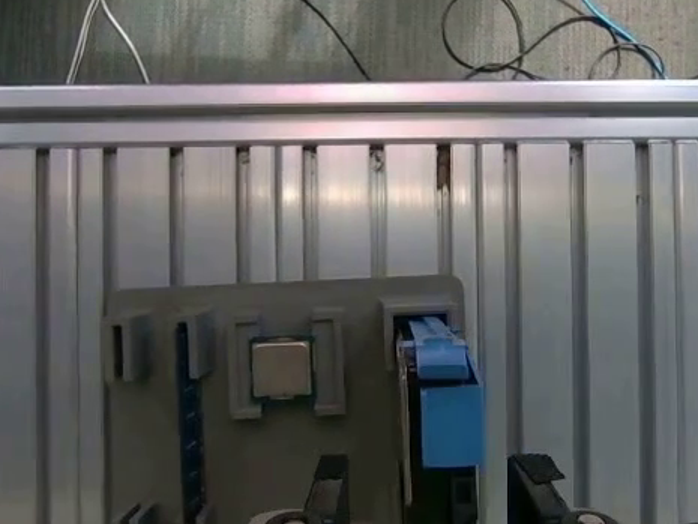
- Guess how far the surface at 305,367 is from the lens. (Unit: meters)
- Roughly 0.336 meters.
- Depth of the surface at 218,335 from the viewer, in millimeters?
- Approximately 349 millimeters.
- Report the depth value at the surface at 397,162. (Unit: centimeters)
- Looks like 35.6 centimeters.
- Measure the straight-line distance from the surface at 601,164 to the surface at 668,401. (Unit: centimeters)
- Looks like 14.9 centimeters.
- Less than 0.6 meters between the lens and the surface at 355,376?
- Yes.
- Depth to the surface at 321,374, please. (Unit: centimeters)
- The depth is 33.9 centimeters.
